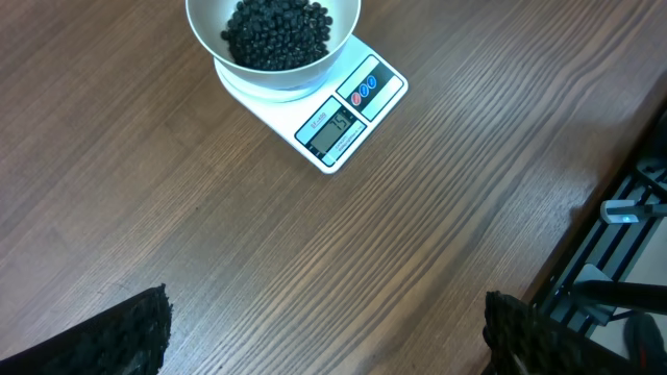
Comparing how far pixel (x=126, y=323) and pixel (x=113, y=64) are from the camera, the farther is pixel (x=113, y=64).
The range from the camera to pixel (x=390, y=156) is 40 centimetres.
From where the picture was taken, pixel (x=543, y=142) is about 41 centimetres away.
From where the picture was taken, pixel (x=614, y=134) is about 42 centimetres away.
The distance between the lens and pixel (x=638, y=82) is 43 centimetres.
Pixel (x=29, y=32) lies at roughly 41 centimetres from the camera.
